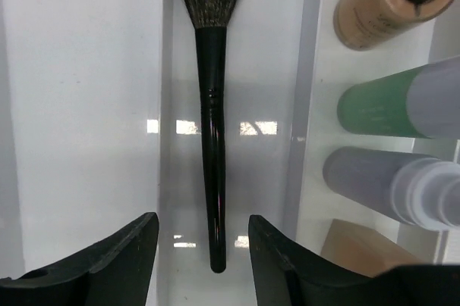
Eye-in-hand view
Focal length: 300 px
Question: Listing them left to right as the camera sees them, which should I name first, the tan bottle at pixel (x=364, y=23) or the black brush at pixel (x=211, y=15)?
Answer: the black brush

Question: If a card slides sideways across the lens and the tan bottle at pixel (x=364, y=23) is still visible after the black brush at pixel (x=211, y=15) is hidden, which side did the card come from, right or left?
Answer: left

